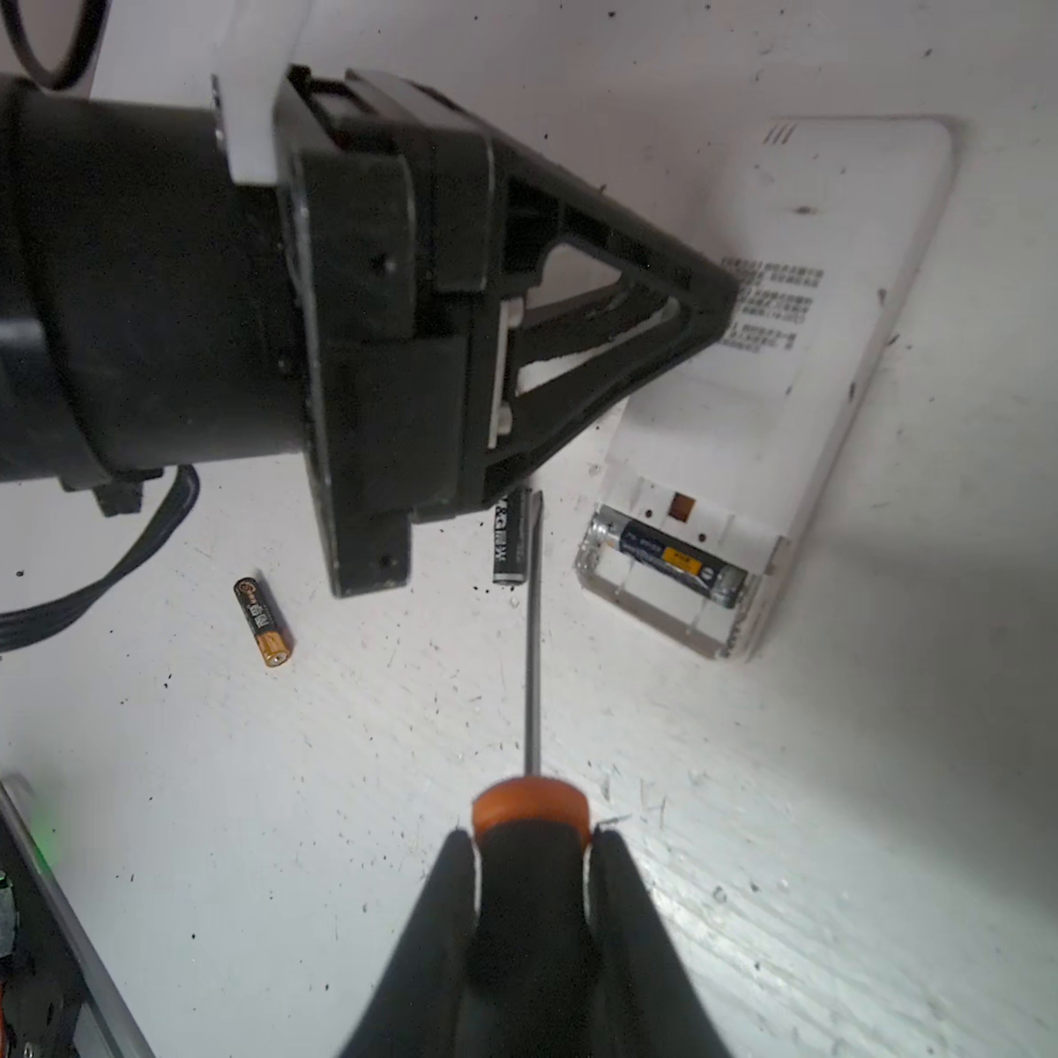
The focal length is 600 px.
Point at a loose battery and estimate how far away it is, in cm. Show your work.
Position in the image: (261, 618)
Edges: (247, 576), (284, 664)
Apparent size = sqrt((284 - 247)^2 + (664 - 576)^2) = 95 px
Actual size ≈ 4.3 cm
Depth = focal length * actual size / apparent size = 600 * 4.3 / 95 = 27.2 cm
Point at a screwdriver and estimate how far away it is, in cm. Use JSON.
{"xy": [530, 816], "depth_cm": 8.6}
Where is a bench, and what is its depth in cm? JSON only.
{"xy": [882, 825], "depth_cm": 13.2}
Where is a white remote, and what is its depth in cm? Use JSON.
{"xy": [836, 320], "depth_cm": 13.4}
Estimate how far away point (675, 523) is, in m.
0.15
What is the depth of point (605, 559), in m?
0.17
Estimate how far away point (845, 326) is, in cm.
13.3
